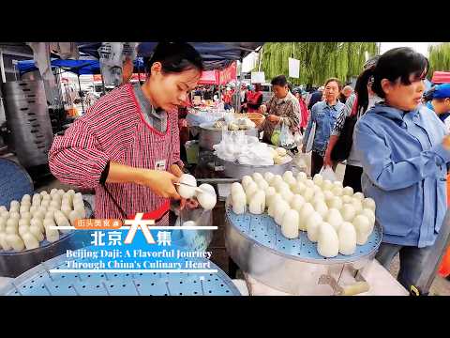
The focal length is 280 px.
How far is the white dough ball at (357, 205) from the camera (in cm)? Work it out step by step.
Edges: (356, 198), (356, 212)
True span ≈ 4.1 cm
Apparent span = 212 − 198 = 14 px
Distance from the camera = focal length × true span / apparent span = 280 × 4.1 / 14 = 82.0 cm
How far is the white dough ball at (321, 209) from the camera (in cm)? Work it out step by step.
Edges: (314, 201), (327, 212)
True span ≈ 4.9 cm
Apparent span = √((327 − 314)² + (212 − 201)²) = 17 px
Distance from the camera = focal length × true span / apparent span = 280 × 4.9 / 17 = 80.7 cm
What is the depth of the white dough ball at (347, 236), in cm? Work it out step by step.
Edges: (345, 221), (348, 255)
True span ≈ 8.1 cm
Apparent span = √((348 − 345)² + (255 − 221)²) = 34 px
Distance from the camera = focal length × true span / apparent span = 280 × 8.1 / 34 = 66.7 cm
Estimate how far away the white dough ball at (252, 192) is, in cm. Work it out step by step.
Edges: (258, 186), (246, 202)
True span ≈ 6.3 cm
Apparent span = √((258 − 246)² + (202 − 186)²) = 20 px
Distance from the camera = focal length × true span / apparent span = 280 × 6.3 / 20 = 88.2 cm
